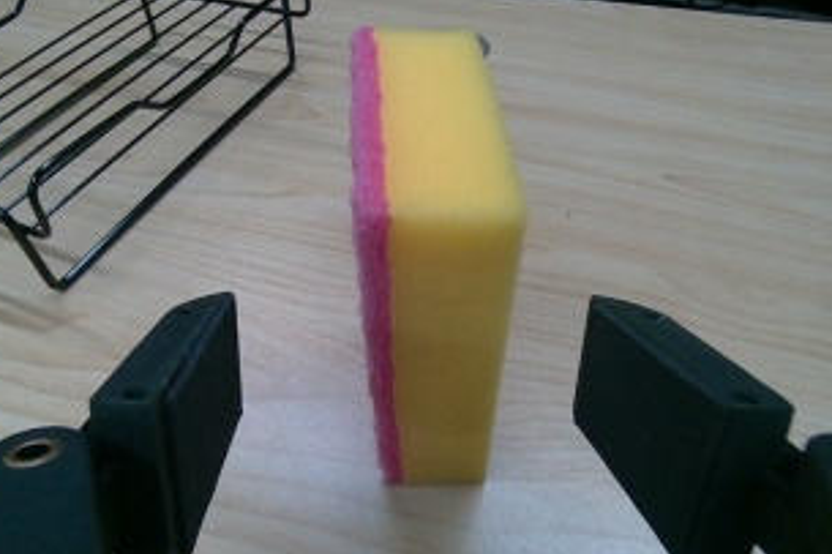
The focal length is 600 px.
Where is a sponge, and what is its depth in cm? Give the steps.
Position in the image: (437, 195)
Edges: (358, 255), (519, 255)
Size in the image = 519 - 358 = 161 px
Actual size ≈ 2.9 cm
Distance = focal length * actual size / size in the image = 600 * 2.9 / 161 = 10.8 cm
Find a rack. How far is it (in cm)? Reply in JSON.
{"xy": [6, 156], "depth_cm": 31.6}
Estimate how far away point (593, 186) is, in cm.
26.6
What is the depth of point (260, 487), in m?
0.187
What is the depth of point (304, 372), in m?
0.213
